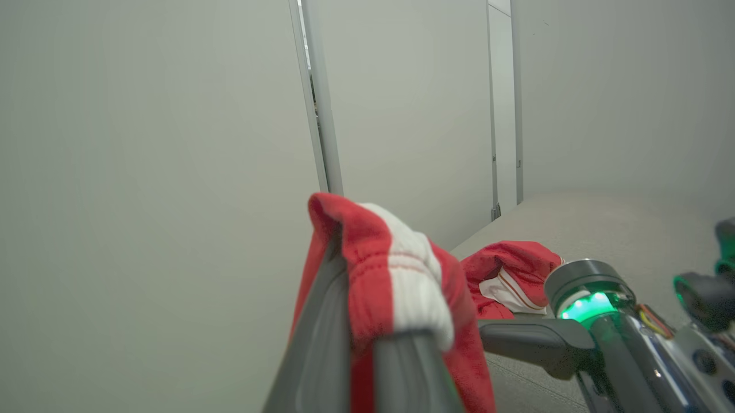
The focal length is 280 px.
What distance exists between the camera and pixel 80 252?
41.7cm

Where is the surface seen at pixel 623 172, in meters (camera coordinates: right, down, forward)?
(1.036, -0.108, 1.101)

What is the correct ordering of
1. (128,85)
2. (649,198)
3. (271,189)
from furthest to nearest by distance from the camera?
(649,198) → (271,189) → (128,85)

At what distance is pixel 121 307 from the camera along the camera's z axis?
459mm

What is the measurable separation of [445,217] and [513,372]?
2.787 feet

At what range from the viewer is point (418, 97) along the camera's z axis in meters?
1.001

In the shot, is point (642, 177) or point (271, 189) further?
point (642, 177)

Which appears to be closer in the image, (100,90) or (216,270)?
(100,90)

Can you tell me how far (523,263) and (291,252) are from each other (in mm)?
505

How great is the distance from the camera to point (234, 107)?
0.570 meters

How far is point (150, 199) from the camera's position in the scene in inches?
18.91

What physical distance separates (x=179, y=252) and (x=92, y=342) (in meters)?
0.187

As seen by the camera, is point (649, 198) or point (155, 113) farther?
point (649, 198)

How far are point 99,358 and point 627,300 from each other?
688mm

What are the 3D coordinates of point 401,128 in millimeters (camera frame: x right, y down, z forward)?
(115, -239, 948)

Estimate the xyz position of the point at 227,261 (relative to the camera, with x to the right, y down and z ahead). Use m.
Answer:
(-0.296, 0.133, 0.584)

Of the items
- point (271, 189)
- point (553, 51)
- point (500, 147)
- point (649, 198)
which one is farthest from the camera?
point (500, 147)

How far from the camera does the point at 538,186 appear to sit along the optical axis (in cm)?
141.1

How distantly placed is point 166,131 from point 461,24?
1186mm

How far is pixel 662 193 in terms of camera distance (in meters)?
1.009

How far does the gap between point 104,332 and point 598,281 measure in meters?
0.662

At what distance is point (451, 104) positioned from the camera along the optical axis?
115.8 cm

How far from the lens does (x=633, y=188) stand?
1083 millimetres
